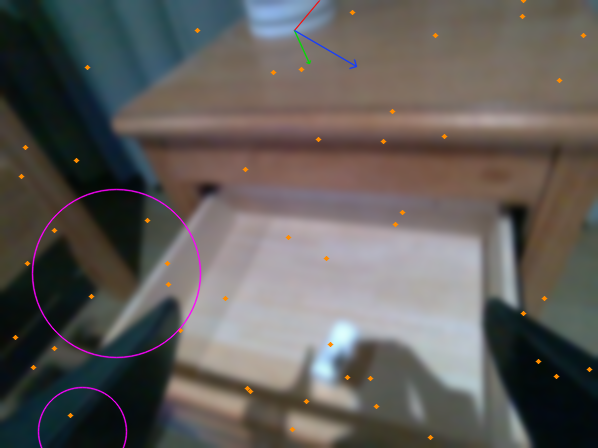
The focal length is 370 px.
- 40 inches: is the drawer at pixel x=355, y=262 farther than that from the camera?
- no
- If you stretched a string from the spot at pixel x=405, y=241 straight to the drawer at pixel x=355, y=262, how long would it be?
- about 2.5 inches
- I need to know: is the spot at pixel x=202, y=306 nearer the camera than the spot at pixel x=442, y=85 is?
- no
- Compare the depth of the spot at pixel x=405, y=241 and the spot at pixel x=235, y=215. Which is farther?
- the spot at pixel x=235, y=215
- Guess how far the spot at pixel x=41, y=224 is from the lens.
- about 26.4 inches
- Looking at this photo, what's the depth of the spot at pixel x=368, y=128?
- about 12.3 inches
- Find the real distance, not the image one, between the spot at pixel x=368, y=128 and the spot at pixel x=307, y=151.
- about 2.5 inches
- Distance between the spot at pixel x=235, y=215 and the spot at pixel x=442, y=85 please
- about 11.7 inches
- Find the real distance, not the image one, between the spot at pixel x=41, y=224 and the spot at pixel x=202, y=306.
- about 17.9 inches
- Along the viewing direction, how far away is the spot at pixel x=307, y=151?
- about 13.8 inches
